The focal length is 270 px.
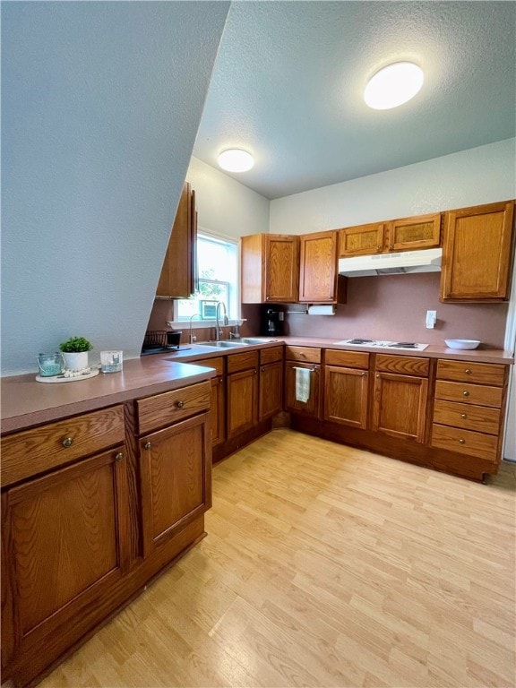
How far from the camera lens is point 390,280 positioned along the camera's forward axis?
286cm

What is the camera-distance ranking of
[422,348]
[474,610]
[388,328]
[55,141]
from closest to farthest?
[55,141] < [474,610] < [422,348] < [388,328]

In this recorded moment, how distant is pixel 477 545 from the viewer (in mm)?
1506

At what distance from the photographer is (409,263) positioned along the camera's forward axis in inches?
94.0

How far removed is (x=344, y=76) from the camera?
1633 mm

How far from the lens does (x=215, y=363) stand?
2.13m

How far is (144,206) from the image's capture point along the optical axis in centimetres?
138

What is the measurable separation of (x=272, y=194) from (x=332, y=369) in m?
2.31

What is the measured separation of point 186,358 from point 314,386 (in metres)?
1.39

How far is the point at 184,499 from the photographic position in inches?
54.0

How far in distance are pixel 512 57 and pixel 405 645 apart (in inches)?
114

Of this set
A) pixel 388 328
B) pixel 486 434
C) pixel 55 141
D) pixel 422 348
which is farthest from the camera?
pixel 388 328

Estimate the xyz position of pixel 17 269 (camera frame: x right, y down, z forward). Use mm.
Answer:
(-994, -309, 1136)

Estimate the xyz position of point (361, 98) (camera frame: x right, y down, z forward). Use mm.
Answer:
(676, -1607, 1797)

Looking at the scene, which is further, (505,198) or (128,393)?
(505,198)

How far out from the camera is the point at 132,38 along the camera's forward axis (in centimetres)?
94

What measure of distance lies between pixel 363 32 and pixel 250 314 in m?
2.43

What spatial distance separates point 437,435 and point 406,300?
4.34 feet

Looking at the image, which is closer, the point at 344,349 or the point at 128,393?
the point at 128,393

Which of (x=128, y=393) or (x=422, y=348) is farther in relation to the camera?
(x=422, y=348)

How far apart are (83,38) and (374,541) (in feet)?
8.11

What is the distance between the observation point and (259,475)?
213 centimetres

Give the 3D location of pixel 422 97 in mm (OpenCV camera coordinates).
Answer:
(1071, -1608, 1791)
